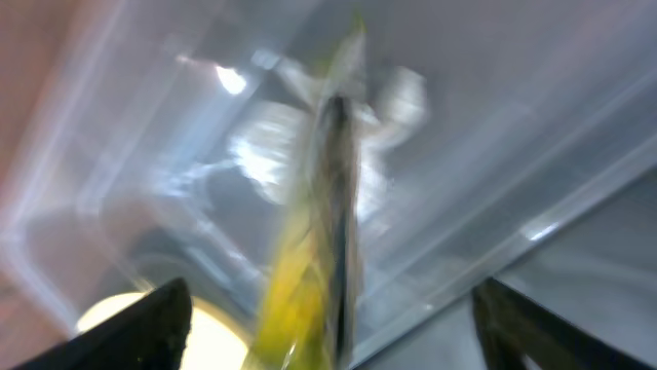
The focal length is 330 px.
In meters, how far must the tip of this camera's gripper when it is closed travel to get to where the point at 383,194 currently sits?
0.108

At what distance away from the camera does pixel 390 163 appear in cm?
18.7

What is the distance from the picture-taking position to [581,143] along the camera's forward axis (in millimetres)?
162

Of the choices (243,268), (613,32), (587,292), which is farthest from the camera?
(243,268)

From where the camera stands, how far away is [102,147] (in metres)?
0.240

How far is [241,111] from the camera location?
203mm

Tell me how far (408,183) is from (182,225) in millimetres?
158

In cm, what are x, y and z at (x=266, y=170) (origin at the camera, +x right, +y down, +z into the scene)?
(-3.7, -0.8, 20.8)

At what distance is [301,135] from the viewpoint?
0.198 meters

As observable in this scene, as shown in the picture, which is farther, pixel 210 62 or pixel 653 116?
pixel 210 62

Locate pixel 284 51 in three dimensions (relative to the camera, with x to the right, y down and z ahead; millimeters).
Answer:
(-23, -74, 188)

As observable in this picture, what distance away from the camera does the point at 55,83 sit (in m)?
0.238

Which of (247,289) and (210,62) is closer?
(210,62)

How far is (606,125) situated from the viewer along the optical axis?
0.518 ft

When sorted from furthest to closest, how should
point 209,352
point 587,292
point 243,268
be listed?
point 209,352
point 243,268
point 587,292

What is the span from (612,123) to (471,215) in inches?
3.03

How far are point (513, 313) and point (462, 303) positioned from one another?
12.7 centimetres

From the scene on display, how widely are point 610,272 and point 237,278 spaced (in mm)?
219

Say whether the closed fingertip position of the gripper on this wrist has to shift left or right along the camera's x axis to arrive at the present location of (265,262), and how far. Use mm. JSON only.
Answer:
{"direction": "left", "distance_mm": 40}

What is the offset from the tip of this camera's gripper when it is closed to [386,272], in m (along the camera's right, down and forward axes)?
(0.038, 0.020, 0.111)

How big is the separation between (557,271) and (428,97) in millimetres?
117

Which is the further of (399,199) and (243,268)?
(243,268)

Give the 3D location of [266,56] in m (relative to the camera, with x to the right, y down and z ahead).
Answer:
(-0.034, -0.073, 0.191)

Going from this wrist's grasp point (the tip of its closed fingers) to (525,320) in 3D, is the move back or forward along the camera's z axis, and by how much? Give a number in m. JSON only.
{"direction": "back", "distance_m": 0.017}

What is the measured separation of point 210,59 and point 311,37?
0.065 meters

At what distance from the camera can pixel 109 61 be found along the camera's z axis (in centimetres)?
22.2

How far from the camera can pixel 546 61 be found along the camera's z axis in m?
0.157
